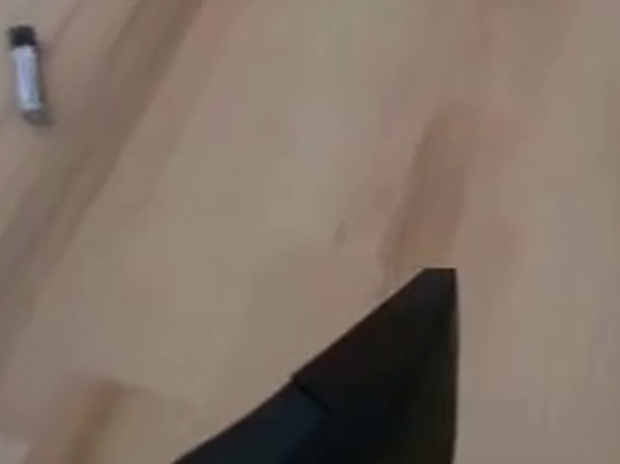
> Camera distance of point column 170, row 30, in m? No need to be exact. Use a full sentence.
Along the camera's viewing axis, point column 170, row 30 is 0.38 m out.
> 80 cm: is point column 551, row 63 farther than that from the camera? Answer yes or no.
no
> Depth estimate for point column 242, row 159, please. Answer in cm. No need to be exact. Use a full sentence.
The range from the camera to point column 242, row 159 is 35 cm.
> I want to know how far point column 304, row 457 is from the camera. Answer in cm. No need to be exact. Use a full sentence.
The distance from the camera to point column 304, row 457 is 6 cm.
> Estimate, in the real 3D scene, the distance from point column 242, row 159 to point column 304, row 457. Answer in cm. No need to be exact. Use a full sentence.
A straight line from point column 242, row 159 to point column 304, row 457 would be 29 cm long.
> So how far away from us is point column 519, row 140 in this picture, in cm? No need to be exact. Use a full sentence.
Point column 519, row 140 appears at a camera distance of 34 cm.
